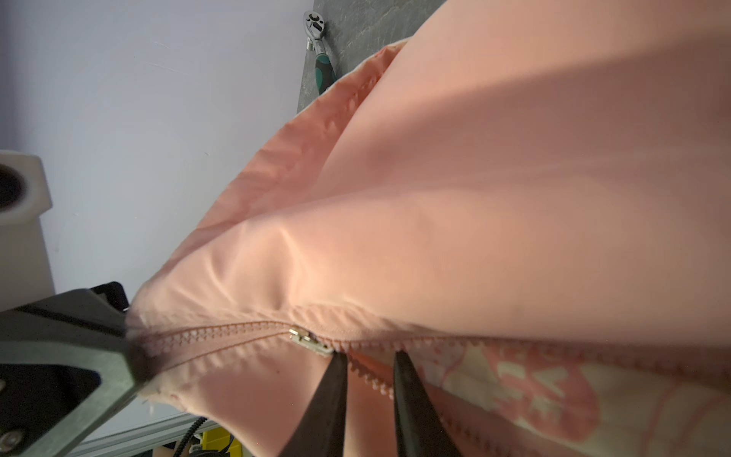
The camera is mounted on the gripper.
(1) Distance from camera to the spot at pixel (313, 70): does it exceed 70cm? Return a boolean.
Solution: False
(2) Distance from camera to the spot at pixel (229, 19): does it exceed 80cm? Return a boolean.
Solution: False
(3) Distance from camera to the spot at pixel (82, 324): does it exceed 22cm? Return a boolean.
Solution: False
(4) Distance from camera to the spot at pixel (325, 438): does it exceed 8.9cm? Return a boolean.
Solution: False
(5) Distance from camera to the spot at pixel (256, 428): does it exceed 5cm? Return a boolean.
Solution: True
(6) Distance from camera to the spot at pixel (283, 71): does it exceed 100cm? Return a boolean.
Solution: False
